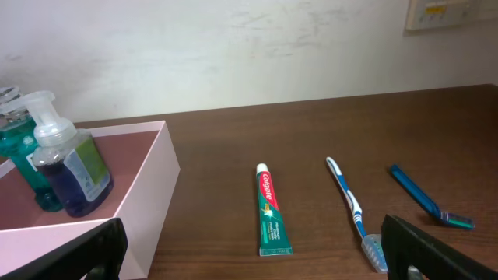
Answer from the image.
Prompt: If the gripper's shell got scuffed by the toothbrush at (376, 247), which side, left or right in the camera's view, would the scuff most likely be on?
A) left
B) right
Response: B)

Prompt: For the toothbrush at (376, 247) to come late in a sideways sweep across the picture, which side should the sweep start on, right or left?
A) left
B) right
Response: A)

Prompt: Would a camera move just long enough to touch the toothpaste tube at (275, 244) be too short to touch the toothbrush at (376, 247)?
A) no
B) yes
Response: A)

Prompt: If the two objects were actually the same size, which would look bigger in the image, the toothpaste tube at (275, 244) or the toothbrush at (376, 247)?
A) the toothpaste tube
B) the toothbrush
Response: B)

